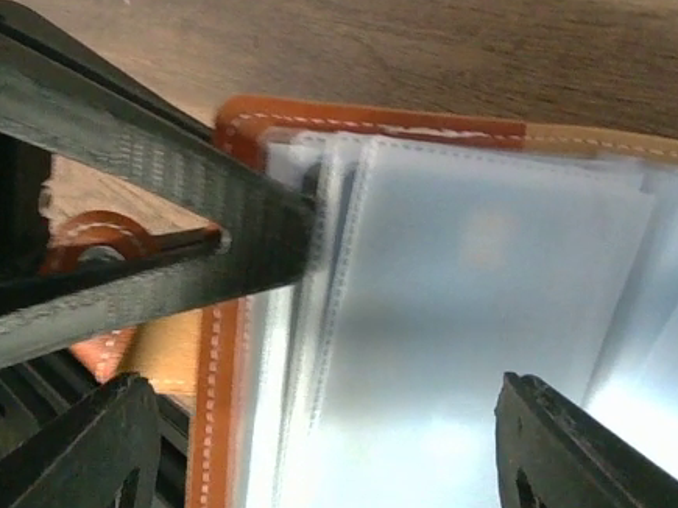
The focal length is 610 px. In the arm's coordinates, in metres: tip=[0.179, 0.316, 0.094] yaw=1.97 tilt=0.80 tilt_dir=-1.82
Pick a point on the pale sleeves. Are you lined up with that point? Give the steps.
Pale sleeves: at (494, 285)
Where the gripper would land if it went straight down: (419, 372)
Gap right in the picture ≈ 0.011 m
Gap up in the picture ≈ 0.017 m
Picture right, in the arm's axes = (cos(yaw), sin(yaw)) = (cos(1.97), sin(1.97)) = (-0.389, 0.921)
Picture up, in the arm's axes = (-sin(yaw), cos(yaw)) = (-0.921, -0.389)
Move = gap right * picture right + gap up * picture up = 0.011 * (-0.389, 0.921) + 0.017 * (-0.921, -0.389) = (-0.020, 0.004) m
Target = tip + move = (0.179, 0.316) + (-0.020, 0.004) = (0.159, 0.320) m
Distance to move = sqrt((-0.020)^2 + 0.004^2) = 0.02040 m
Lined up (within 0.02 m)? 0.02040 >= 0.02, so no
